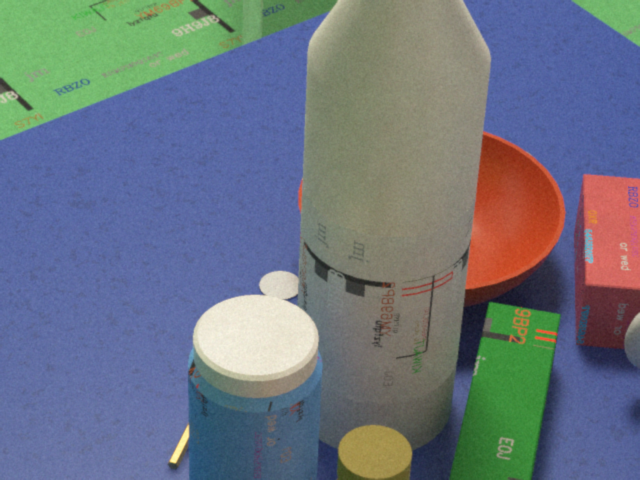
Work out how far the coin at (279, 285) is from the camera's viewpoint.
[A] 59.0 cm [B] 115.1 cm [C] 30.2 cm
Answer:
B
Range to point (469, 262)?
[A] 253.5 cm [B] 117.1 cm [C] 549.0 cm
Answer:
B
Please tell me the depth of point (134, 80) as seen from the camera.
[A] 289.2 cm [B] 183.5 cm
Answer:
A
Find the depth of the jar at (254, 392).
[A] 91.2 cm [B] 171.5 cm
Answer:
A
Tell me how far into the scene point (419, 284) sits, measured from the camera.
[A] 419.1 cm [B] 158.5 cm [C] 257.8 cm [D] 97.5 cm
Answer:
D
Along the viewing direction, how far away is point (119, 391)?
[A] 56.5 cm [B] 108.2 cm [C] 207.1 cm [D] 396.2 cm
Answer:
B
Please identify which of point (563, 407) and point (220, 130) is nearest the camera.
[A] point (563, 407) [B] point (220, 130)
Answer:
A
